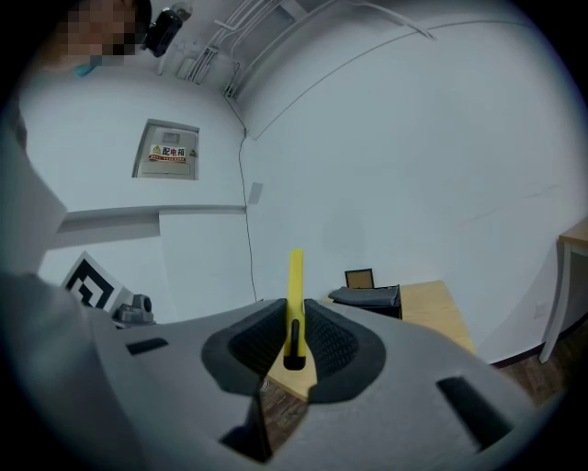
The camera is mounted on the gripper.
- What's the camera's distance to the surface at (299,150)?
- Approx. 869 mm
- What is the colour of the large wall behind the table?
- The wall is white.
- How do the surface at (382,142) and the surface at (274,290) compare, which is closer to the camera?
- The surface at (382,142)
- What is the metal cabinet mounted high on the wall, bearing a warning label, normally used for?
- It is normally used to house electrical distribution equipment.
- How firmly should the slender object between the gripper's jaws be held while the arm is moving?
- Firmly enough to prevent slipping
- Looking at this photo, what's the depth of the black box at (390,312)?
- Approx. 352 mm
